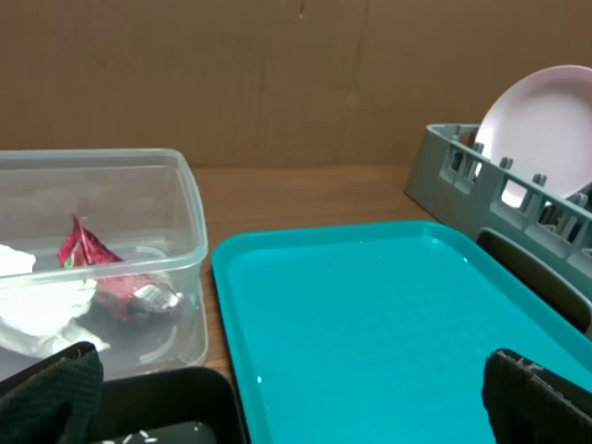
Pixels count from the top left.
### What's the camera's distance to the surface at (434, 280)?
419 millimetres

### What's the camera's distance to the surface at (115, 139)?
554 millimetres

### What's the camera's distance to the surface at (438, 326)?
360 millimetres

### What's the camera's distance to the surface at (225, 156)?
613 millimetres

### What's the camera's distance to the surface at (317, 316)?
354 millimetres

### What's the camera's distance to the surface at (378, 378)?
303 millimetres

